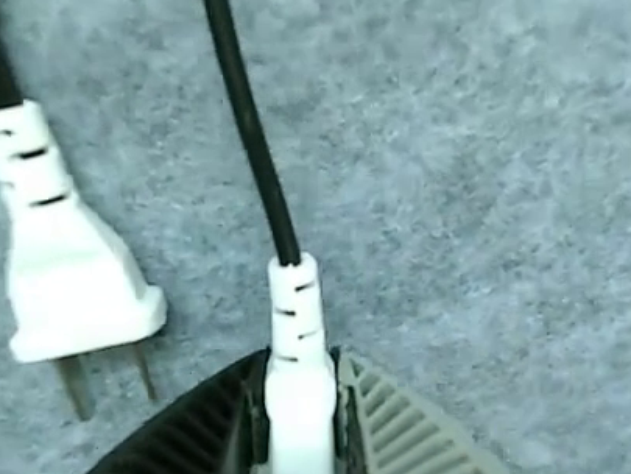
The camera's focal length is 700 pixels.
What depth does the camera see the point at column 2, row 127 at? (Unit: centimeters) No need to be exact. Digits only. 10
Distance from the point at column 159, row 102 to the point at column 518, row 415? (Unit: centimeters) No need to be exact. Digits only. 9
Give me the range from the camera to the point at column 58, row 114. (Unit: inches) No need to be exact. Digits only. 4
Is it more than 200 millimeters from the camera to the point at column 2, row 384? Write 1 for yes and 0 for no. 0
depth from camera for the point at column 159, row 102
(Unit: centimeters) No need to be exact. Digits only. 11
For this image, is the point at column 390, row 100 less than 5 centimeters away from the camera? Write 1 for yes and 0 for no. 0
